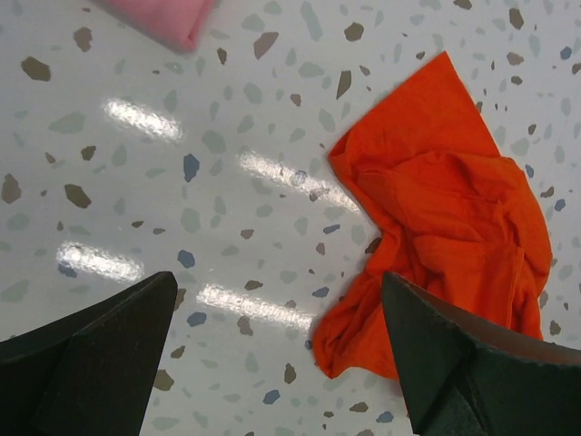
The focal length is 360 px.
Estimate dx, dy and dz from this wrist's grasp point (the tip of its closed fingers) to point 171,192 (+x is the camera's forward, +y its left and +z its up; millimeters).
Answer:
(130, 90, 47)

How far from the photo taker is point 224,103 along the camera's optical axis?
0.28 m

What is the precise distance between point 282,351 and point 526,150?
0.32 meters

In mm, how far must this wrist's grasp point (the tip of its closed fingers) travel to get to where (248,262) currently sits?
155

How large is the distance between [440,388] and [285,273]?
0.733 ft

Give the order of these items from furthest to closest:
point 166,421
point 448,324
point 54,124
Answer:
point 166,421, point 54,124, point 448,324

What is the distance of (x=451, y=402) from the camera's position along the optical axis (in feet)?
0.28

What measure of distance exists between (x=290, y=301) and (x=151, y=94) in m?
0.20

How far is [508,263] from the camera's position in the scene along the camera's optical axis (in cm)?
30.1

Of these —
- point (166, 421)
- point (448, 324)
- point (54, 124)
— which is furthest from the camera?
point (166, 421)

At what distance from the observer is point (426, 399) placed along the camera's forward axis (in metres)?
0.10

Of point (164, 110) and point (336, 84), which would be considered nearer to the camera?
point (164, 110)

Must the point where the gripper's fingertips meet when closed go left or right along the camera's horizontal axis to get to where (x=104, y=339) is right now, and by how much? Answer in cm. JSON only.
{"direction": "left", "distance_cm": 4.2}

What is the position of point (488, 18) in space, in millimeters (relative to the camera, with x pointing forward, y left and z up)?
(335, -185, 194)

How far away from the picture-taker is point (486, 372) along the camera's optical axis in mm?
69

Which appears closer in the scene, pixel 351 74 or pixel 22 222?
pixel 22 222

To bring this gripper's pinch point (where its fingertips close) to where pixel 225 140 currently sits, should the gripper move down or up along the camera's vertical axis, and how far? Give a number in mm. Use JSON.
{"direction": "up", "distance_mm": 89}

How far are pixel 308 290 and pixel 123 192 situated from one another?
0.562 ft

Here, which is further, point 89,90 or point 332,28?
point 332,28

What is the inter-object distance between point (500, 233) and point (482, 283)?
5.2 centimetres

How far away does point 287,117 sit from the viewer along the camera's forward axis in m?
0.30

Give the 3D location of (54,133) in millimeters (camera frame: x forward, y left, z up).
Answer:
(253, 175, 64)

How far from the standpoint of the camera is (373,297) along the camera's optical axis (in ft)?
1.01

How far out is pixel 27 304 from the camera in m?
0.26

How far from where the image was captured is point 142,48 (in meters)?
0.26

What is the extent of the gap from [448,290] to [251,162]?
0.634 ft

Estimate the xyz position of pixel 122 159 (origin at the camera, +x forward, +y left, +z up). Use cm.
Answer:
(26.6, 13.2, 4.7)
